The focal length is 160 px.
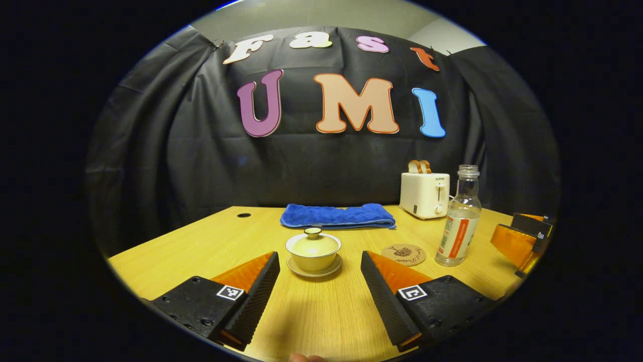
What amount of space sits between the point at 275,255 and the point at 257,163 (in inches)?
23.72

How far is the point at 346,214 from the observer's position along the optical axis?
1.590 ft

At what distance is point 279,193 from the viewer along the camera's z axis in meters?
0.686

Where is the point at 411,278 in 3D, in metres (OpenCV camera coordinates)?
(0.061, 0.076, 0.084)

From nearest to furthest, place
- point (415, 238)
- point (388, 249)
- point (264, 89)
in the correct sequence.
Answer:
1. point (388, 249)
2. point (415, 238)
3. point (264, 89)

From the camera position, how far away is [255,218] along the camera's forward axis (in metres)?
0.539

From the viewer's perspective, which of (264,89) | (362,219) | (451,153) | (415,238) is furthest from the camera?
(451,153)

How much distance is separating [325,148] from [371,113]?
252mm

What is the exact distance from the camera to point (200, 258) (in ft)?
0.717

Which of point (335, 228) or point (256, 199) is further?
point (256, 199)

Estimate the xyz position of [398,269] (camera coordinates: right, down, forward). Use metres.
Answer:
(0.058, 0.076, 0.102)

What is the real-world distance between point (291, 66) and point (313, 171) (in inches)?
22.57

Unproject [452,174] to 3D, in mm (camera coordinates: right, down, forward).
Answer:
(633, -57, 619)

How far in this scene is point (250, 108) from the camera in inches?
22.61

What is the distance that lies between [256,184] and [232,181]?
128 millimetres

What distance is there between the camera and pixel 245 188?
679 millimetres

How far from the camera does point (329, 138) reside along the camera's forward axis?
2.004ft

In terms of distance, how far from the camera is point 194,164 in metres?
0.569

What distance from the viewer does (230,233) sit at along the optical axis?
14.83 inches

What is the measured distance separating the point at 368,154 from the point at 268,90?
1.613 ft

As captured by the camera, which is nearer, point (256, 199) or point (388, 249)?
point (388, 249)

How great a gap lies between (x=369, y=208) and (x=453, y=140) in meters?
0.599

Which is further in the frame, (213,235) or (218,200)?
(218,200)
